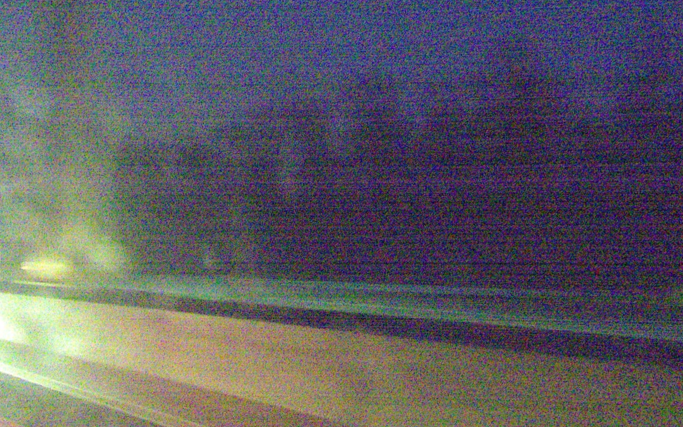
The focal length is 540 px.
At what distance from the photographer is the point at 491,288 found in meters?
21.9

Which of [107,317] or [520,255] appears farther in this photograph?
[520,255]

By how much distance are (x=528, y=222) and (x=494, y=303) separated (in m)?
32.8

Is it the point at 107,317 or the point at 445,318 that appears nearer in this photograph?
the point at 445,318

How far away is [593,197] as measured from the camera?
227 ft

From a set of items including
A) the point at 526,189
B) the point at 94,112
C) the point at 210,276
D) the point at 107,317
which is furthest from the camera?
the point at 526,189

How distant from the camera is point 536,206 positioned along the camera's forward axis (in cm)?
5262

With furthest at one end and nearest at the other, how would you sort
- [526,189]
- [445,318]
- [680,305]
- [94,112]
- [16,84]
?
[526,189], [680,305], [445,318], [94,112], [16,84]

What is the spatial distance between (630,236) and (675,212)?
691 inches

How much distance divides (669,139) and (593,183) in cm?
855

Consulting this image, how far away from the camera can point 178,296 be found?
6.49m

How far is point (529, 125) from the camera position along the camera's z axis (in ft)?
165

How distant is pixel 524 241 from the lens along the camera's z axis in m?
53.5

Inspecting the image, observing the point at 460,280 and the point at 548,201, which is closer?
the point at 460,280

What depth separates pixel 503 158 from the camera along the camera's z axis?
169ft

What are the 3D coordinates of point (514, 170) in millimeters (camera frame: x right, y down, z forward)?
(15578, -3755, 51686)

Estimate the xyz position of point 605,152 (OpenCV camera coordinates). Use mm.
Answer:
(22844, -5071, 50694)

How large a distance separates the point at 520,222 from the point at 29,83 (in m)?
54.9

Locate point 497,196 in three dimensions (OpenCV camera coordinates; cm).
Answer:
(1451, -146, 5335)

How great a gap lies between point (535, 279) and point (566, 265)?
1643mm

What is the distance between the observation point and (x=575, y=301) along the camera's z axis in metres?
20.2

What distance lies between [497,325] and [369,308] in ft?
4.32

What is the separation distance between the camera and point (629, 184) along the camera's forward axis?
51339 mm
